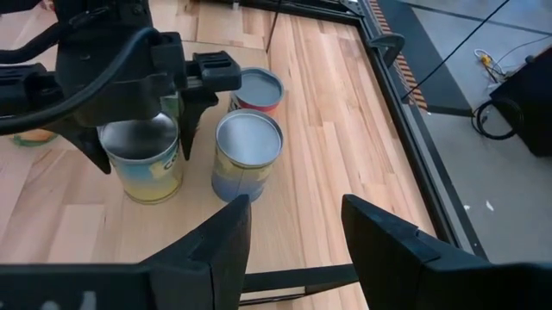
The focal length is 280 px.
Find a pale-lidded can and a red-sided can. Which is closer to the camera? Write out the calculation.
Pale-lidded can: pixel (247, 155), depth ≈ 27.0 cm
Red-sided can: pixel (257, 88), depth ≈ 34.3 cm
Compare the depths: 27.0 < 34.3
Closer to the camera: pale-lidded can
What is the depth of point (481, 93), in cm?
235.5
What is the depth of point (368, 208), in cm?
9.1
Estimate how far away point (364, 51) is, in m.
0.674
